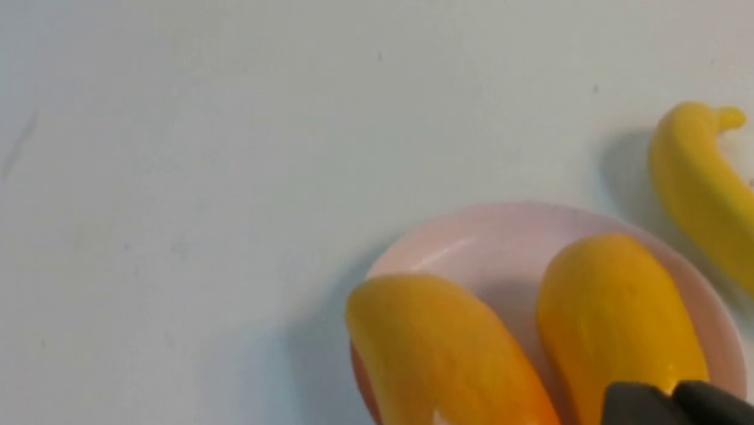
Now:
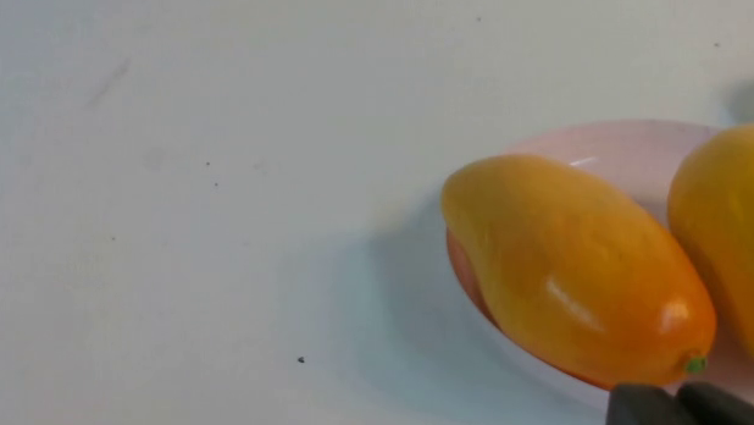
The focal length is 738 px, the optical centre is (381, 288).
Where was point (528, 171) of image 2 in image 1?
[415, 304]
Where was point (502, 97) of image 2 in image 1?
[398, 161]
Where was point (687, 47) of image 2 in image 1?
[567, 94]
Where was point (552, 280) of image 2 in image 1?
[434, 420]
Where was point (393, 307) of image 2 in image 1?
[306, 407]
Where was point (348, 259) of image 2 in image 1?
[263, 357]
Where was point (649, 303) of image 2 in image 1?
out of view
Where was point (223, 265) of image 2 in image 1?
[149, 371]
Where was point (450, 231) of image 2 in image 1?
[352, 342]
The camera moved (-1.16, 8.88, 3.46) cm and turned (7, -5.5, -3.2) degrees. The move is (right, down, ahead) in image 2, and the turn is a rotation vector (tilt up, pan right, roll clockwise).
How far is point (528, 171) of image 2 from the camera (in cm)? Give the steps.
In image 1: (415, 304)
Lens distortion: small
With the camera's turn undone = (415, 304) rotated by (-7, 5.5, 3.2) degrees = (484, 399)
Disparity in y = 399 - 171 = 228 px
Pixels from centre = 399 - 288 = 111 px
Depth = (focal length · move down - pixels from centre · move ahead) / disparity = (738 · 8.88 - 111 · 3.46) / 228 = (6553.44 - 384.06) / 228 = 6169.38 / 228 = 27.1 cm
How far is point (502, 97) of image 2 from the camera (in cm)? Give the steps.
In image 1: (398, 161)
Lens distortion: small
With the camera's turn undone = (398, 161) rotated by (-7, 5.5, 3.2) degrees = (473, 255)
Disparity in y = 255 - 97 = 158 px
Pixels from centre = 255 - 288 = -33 px
Depth = (focal length · move down - pixels from centre · move ahead) / disparity = (738 · 8.88 - (-33) · 3.46) / 158 = (6553.44 - (-114.18)) / 158 = 6667.62 / 158 = 42.2 cm
